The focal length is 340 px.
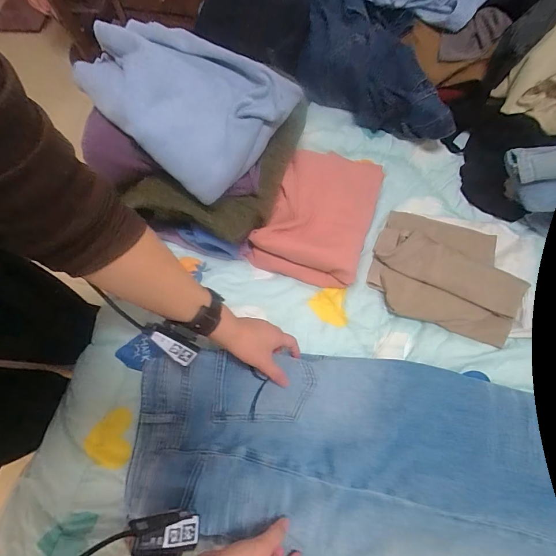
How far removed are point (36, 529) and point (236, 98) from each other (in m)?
0.698

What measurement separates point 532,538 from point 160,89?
81.2 centimetres

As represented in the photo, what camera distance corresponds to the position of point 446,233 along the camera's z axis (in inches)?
24.39

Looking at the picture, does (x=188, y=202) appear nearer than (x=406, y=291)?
Yes

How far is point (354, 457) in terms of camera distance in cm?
50.2

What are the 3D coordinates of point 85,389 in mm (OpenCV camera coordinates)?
(-323, 188, 577)

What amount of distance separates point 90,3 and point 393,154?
1.468m

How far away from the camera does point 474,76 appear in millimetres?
668

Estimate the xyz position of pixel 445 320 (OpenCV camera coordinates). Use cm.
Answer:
(28.3, 7.2, 57.9)

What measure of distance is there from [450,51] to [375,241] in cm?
39.0

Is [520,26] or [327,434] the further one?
[520,26]

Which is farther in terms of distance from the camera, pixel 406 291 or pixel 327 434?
pixel 406 291

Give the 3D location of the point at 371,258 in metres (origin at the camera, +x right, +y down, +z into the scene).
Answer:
(0.175, -0.036, 0.645)

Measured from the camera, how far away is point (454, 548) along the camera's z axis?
1.539 ft

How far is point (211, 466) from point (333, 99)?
2.338ft

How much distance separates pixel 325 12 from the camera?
2.293 feet

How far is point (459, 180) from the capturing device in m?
0.697

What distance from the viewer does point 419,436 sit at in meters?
0.504

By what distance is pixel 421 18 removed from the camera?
2.163ft

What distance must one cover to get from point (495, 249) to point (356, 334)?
0.292 m

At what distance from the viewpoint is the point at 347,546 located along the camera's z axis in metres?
0.469
